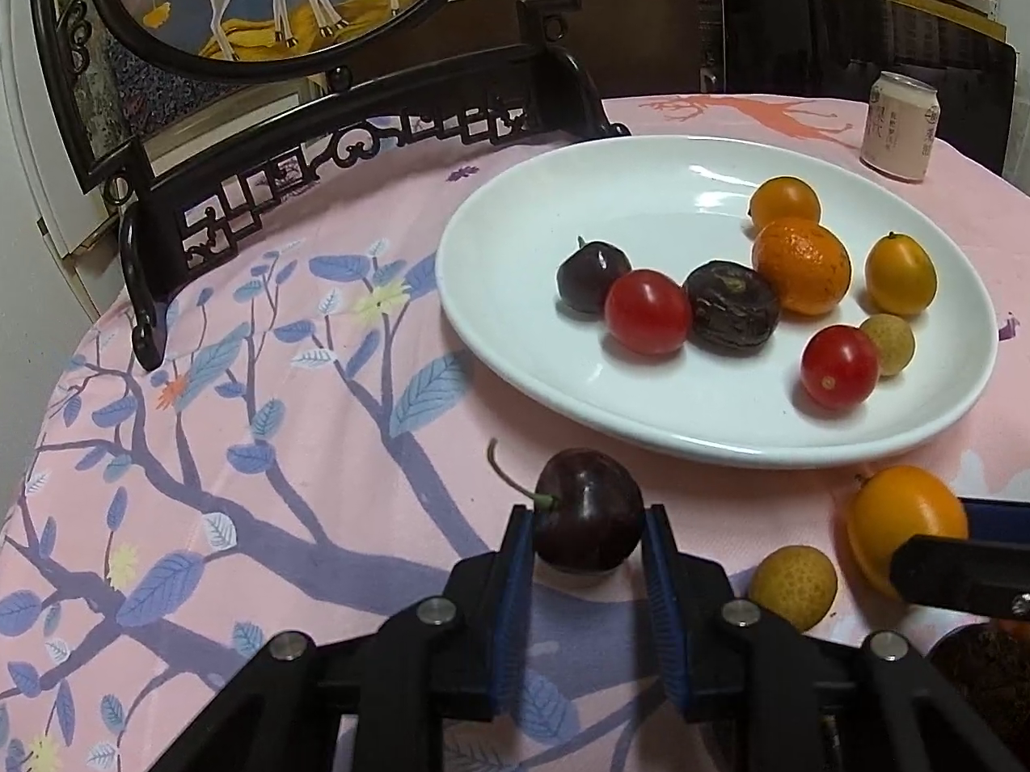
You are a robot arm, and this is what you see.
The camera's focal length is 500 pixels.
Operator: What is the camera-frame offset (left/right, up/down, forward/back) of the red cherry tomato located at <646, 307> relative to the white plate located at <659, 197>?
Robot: left 2.3 cm, down 8.7 cm, back 11.0 cm
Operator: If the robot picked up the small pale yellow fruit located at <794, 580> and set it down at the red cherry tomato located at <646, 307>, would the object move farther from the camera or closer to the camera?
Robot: farther
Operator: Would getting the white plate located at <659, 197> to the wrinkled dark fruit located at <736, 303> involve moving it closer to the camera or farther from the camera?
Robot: closer
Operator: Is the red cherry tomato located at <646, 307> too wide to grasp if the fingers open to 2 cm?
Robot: yes
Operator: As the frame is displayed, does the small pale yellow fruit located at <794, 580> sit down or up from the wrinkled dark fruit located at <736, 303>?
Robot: down
